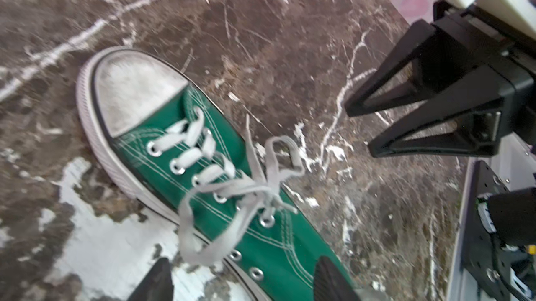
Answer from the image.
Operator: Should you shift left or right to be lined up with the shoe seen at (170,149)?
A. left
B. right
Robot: A
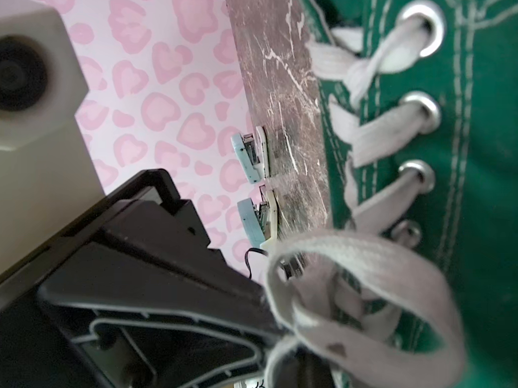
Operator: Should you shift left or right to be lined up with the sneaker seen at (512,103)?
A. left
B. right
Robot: B
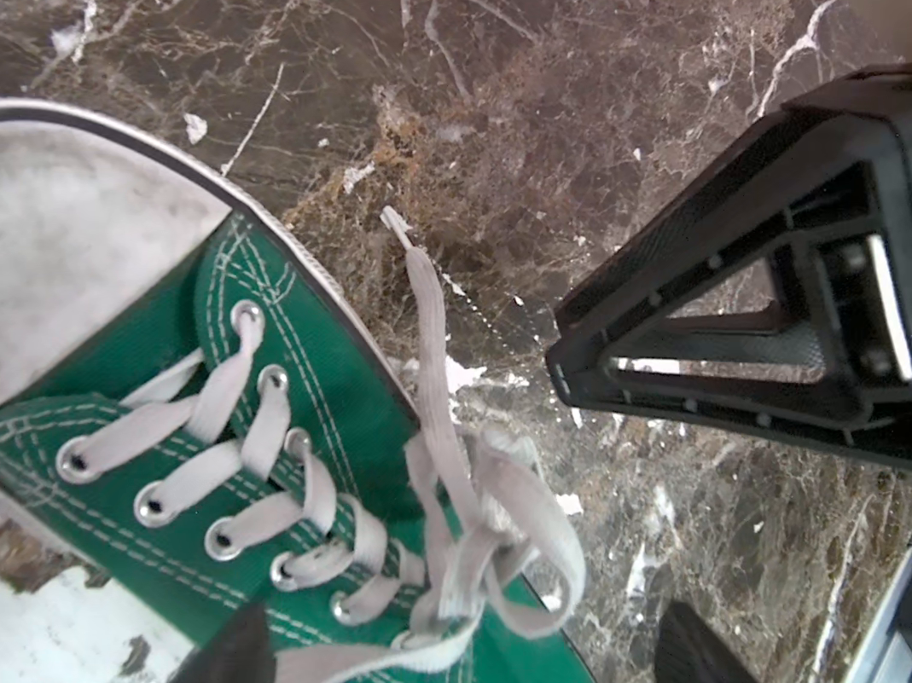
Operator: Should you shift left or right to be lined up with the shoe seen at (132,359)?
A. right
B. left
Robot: B
